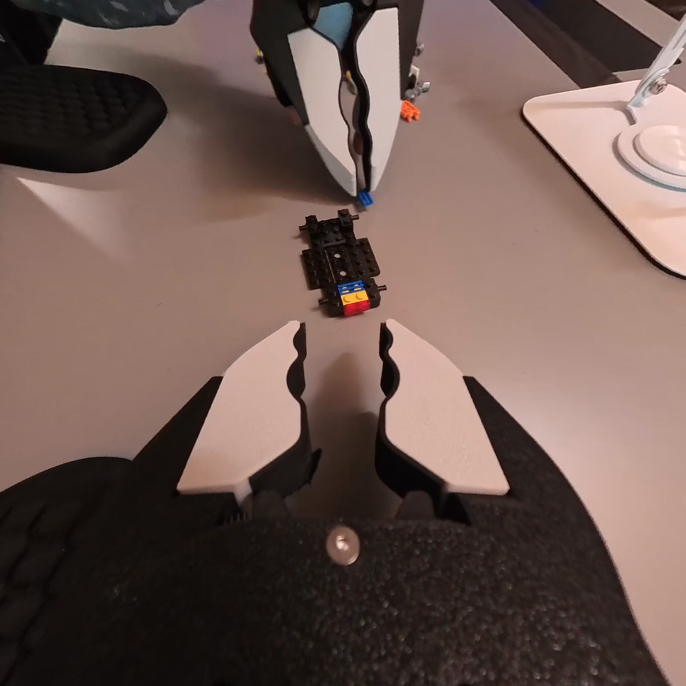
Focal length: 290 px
- sensor-to-blue tile at column 365, row 198 distance: 220 millimeters.
- sensor-to-pixel column 321, row 353 distance: 175 millimeters.
- sensor-to-pixel column 339, row 100 distance: 180 millimeters.
- sensor-to-chassis at column 339, row 259 distance: 204 millimeters.
- sensor-to-pixel column 681, row 638 distance: 120 millimeters.
- sensor-to-pixel column 10, row 307 distance: 190 millimeters.
